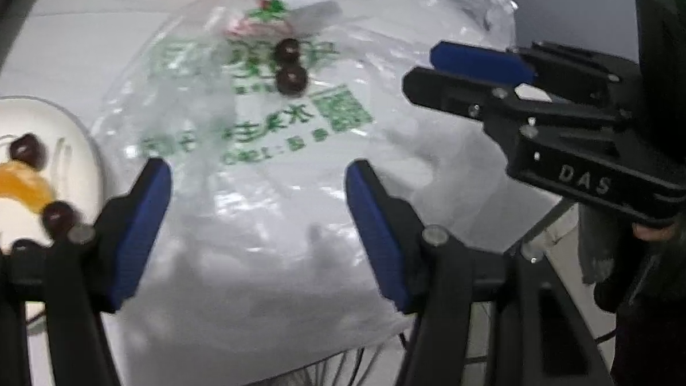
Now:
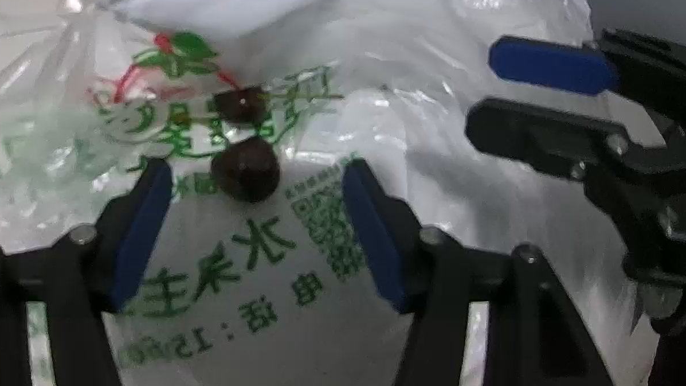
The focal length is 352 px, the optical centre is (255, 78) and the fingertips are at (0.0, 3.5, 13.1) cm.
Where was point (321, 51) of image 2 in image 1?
[331, 34]
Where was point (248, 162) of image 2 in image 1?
[292, 79]
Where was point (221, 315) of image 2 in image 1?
[276, 142]
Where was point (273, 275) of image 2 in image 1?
[302, 127]
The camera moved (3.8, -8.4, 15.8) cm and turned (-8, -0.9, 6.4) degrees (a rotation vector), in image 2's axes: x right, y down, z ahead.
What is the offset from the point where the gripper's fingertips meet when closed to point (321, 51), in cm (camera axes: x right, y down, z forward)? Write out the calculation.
Same point in image 1: (331, 34)
Lens distortion: small
Corrected for the turn = (331, 34) rotated by (8, 0.9, -6.4) degrees = (331, -26)
Parallax in y = -26 − 51 = -77 px
Pixels from centre = -26 − 78 = -104 px
Depth = (focal length × move down − pixels from centre × move ahead) ÷ parallax = (352 × (-8.4) − (-104) × 15.8) ÷ (-77) = (-2956.8 − (-1643.2)) ÷ (-77) = -1313.6 ÷ (-77) = 17.1 cm
Right of the camera = (x − centre x) × depth ÷ focal length = (321 − 255) × 17.1 ÷ 352 = 3.2 cm
Down from the camera = (y − centre y) × depth ÷ focal length = (51 − 78) × 17.1 ÷ 352 = -1.3 cm
Offset = (right, down, depth) − fingertips = (3.2, -1.3, 17.1) − (0.0, 3.5, 13.1) = (3.2, -4.8, 4.0) cm
Between the fingers? no
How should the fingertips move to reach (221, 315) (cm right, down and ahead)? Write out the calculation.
Same point in image 1: (276, 142)
Lens distortion: too large to triangulate
Depth by eye ≈ 11.5 cm
Right of the camera ≈ -1.3 cm
Down from the camera ≈ 9.3 cm
Offset = (right, down, depth) − fingertips = (-1.3, 9.3, 11.5) − (0.0, 3.5, 13.1) = (-1.3, 5.8, -1.6) cm
Between the fingers? no
